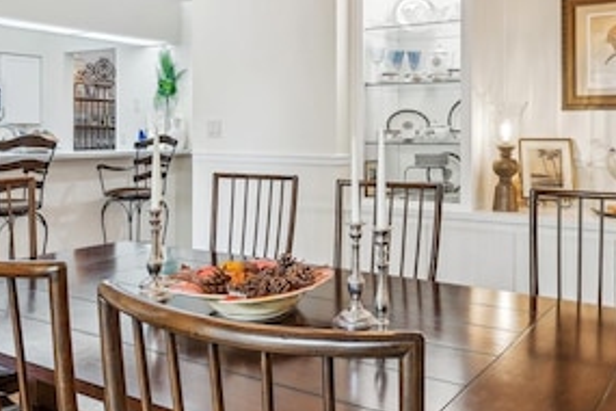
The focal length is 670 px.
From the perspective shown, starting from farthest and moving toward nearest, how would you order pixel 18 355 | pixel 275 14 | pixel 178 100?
1. pixel 178 100
2. pixel 275 14
3. pixel 18 355

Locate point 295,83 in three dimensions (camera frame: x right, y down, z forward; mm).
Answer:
(-63, -674, 3654)

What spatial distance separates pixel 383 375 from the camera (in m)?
1.42

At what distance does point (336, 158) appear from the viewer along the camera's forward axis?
3.54 m

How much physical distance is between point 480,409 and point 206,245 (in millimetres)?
3151

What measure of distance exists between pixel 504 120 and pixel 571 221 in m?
0.65

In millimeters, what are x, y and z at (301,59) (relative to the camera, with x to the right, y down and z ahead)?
(-28, -797, 3609)

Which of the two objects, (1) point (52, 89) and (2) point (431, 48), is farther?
(1) point (52, 89)

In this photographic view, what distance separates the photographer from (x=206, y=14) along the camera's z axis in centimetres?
396

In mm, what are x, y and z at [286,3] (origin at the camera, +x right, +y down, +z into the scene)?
(-113, -1115, 3627)

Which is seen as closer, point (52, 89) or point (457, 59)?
point (457, 59)

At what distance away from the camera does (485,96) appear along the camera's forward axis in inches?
128

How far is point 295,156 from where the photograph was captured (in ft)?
12.1

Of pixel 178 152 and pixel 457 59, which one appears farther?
pixel 178 152

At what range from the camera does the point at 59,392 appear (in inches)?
43.0

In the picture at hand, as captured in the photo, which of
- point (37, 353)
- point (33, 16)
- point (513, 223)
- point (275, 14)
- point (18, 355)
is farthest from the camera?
point (33, 16)

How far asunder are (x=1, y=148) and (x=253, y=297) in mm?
3655

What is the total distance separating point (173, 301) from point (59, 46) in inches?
274

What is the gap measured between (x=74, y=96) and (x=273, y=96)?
5.14 m

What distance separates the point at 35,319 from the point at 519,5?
268cm

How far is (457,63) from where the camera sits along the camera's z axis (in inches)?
130

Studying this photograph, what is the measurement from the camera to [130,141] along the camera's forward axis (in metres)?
8.11

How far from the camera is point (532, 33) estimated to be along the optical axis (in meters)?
3.32
